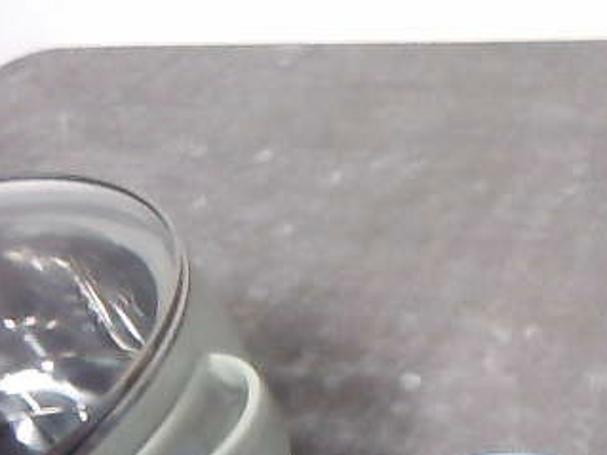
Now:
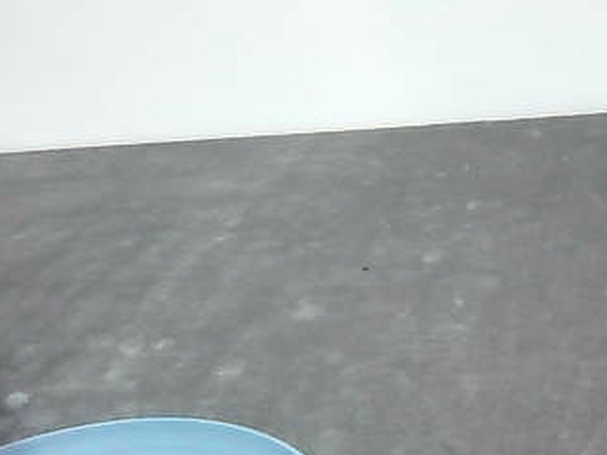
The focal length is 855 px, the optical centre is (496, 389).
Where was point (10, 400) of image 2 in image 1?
[405, 381]
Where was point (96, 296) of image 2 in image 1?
[460, 256]
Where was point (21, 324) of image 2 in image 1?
[398, 284]
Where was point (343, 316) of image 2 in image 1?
out of view
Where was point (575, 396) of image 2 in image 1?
out of view
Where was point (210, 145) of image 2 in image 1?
[543, 49]
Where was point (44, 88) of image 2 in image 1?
out of view
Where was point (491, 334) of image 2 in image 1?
out of view
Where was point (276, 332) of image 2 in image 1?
out of view
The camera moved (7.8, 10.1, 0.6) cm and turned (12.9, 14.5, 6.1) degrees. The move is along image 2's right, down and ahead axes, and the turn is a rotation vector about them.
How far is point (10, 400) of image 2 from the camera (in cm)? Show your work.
Same point in image 1: (405, 381)
Lens distortion: small
With the camera's turn undone = (405, 381) rotated by (-12.9, -14.5, -6.1) degrees = (180, 606)
Disparity in y = 606 - 400 = 206 px
Pixels from centre = 606 - 389 = 217 px
Depth = (focal length * move down - pixels from centre * move ahead) / disparity = (855 * 10.1 - 217 * 0.6) / 206 = (8635.5 - 130.2) / 206 = 8505.3 / 206 = 41.3 cm
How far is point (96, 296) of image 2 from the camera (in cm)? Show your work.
Same point in image 1: (460, 256)
Lens distortion: small
With the camera's turn undone = (460, 256) rotated by (-12.9, -14.5, -6.1) degrees = (233, 465)
Disparity in y = 465 - 296 = 169 px
Pixels from centre = 465 - 389 = 76 px
Depth = (focal length * move down - pixels from centre * move ahead) / disparity = (855 * 10.1 - 76 * 0.6) / 169 = (8635.5 - 45.6) / 169 = 8589.9 / 169 = 50.8 cm
